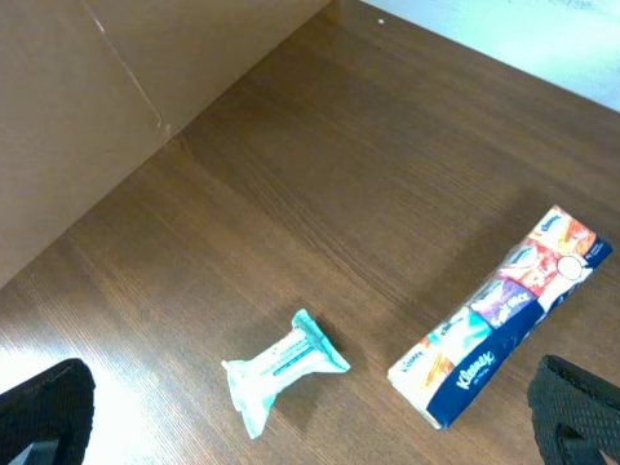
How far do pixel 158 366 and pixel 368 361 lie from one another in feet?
0.818

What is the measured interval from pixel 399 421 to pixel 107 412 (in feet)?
1.089

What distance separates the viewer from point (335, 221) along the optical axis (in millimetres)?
556

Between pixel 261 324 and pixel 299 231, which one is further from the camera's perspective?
pixel 299 231

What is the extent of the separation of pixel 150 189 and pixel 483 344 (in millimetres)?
495

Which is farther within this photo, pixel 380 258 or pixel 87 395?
pixel 380 258

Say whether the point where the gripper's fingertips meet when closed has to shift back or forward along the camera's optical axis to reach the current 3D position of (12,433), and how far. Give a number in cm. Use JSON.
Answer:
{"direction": "back", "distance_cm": 2.8}

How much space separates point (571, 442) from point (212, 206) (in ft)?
1.818

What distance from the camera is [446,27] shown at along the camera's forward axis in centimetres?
66.6

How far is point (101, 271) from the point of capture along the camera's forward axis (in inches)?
22.72

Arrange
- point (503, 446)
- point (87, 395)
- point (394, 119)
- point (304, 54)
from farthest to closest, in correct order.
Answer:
point (304, 54) > point (394, 119) > point (503, 446) > point (87, 395)

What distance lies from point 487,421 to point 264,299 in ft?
0.930

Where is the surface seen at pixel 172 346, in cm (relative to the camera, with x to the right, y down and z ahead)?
(-16.6, 13.8, 51.3)

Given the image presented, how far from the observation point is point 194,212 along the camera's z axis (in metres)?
0.598

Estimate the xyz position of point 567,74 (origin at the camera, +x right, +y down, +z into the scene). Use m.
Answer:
(0.368, -0.226, 0.580)

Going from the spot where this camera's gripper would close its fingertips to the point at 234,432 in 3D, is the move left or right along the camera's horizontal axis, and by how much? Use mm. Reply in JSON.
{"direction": "left", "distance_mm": 85}

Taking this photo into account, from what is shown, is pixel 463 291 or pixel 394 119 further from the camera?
pixel 394 119

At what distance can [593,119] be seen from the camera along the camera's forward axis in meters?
0.565

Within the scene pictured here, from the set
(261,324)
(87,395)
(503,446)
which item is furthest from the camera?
(261,324)

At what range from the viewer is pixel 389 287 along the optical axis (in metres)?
0.504

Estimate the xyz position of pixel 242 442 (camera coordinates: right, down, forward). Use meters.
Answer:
(-0.073, 0.226, 0.452)

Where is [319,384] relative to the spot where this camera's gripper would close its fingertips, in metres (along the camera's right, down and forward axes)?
(0.008, 0.135, 0.371)

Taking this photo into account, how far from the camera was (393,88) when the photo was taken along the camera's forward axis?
0.647 metres

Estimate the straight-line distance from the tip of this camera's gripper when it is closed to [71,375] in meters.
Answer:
0.052

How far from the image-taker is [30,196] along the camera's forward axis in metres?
0.549

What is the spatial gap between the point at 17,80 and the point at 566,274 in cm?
61.9

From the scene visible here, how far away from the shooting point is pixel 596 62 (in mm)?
539
